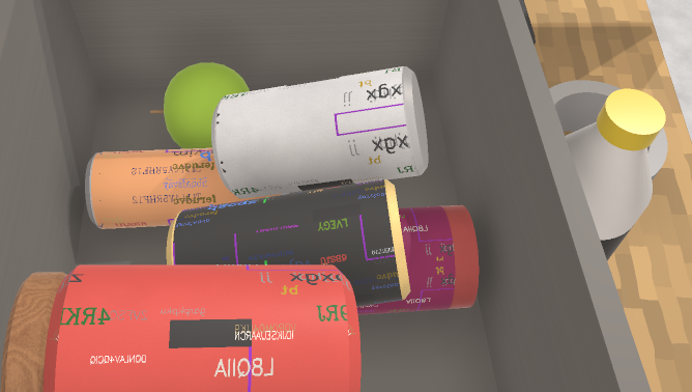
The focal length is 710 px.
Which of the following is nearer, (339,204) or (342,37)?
(339,204)

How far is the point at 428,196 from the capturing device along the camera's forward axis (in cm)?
53.7

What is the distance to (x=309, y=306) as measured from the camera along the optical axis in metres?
0.294

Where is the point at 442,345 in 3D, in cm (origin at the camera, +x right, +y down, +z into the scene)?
(6.4, 9.9, 47.1)

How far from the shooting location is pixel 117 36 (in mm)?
533

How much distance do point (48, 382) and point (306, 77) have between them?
0.369m

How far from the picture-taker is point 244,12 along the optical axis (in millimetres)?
524

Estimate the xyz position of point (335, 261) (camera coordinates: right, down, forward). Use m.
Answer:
(-0.005, 0.033, 0.357)

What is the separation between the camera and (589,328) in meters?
0.313

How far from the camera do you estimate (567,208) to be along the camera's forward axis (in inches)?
13.18

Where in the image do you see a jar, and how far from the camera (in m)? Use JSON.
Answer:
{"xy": [182, 346], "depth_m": 0.277}

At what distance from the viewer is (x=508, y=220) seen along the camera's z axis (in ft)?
1.369

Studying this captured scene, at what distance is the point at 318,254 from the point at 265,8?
9.45 inches

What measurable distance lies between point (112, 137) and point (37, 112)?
12.8 cm

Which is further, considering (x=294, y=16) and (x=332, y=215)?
(x=294, y=16)

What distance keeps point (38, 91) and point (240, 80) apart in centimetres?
13.9

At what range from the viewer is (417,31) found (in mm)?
555

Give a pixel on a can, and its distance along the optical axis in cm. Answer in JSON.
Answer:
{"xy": [321, 134], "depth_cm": 40.3}
